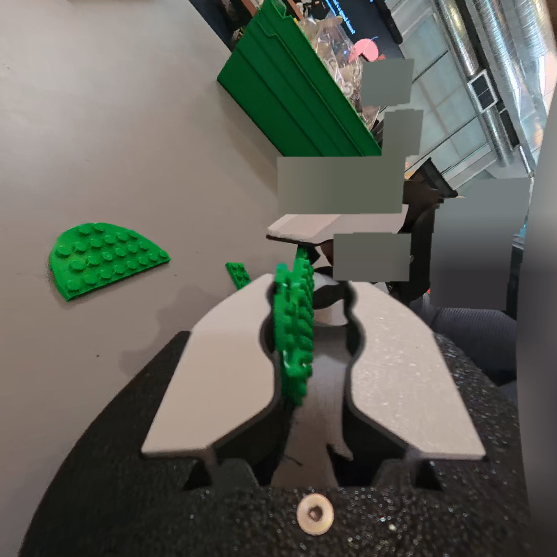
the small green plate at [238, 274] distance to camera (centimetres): 23.4
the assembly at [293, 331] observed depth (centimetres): 11.3
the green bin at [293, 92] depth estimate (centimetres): 47.3
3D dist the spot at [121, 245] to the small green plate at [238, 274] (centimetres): 8.1
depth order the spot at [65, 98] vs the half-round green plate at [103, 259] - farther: spot at [65, 98]
